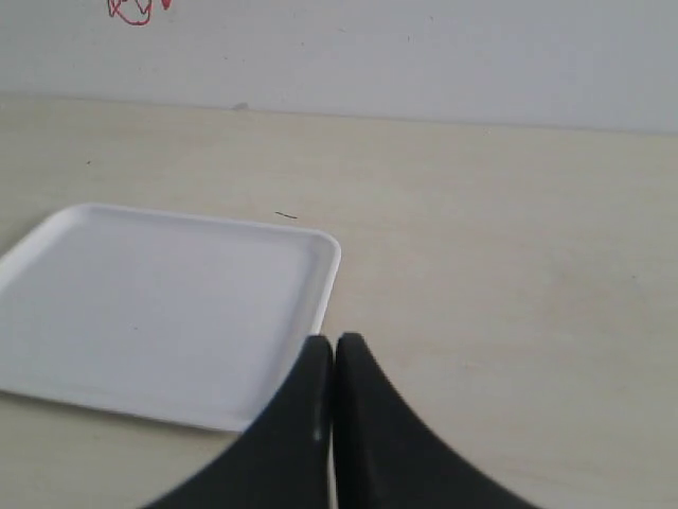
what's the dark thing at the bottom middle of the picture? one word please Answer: gripper
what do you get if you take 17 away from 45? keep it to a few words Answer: it's 28
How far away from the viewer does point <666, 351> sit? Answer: 35.2 centimetres from the camera.
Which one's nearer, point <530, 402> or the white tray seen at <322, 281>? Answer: Closer: point <530, 402>
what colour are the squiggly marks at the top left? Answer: red
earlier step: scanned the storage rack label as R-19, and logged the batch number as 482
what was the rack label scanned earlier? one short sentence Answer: the rack label was R-19.
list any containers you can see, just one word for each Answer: tray
